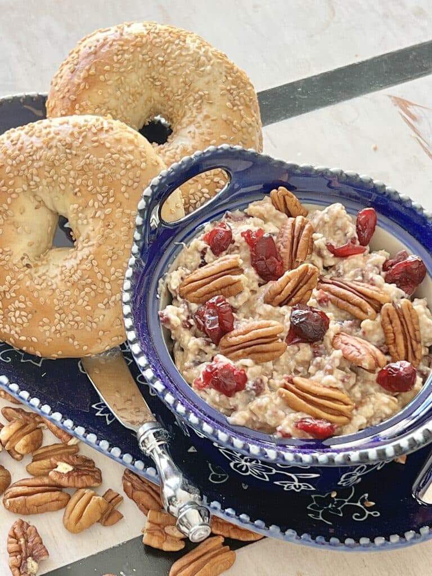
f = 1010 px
For the bowl handle @ (191, 169) versus the browned bagel crust @ (162, 89), closer to the camera is the bowl handle.
The real width of the dried cranberry @ (264, 255) is roughly 0.012 m.
The maximum extent of the dried cranberry @ (264, 255) is roughly 0.023 m.
The overall length of the chopped cranberry piece @ (222, 378) works out to 0.020 m.
In reality, the chopped cranberry piece @ (222, 378) is 0.012 m wide.
The real-world length of the pecan half @ (317, 400) comes to approximately 0.029 m.
The true length of the browned bagel crust @ (162, 89), not its pixel size, is 0.101 m.
